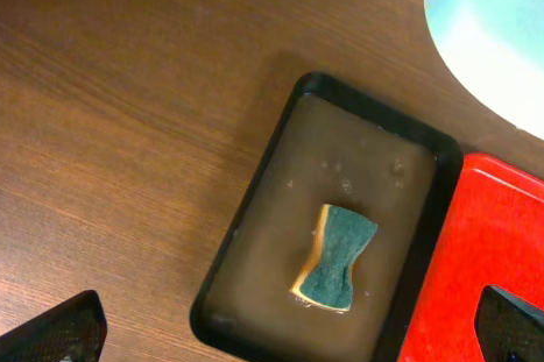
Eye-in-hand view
Determine whether the black tray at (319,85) is within 20 centimetres of the end-effector fingertips. (Y/N) -> N
fingertips to the sponge under 40 centimetres? (Y/N) -> Y
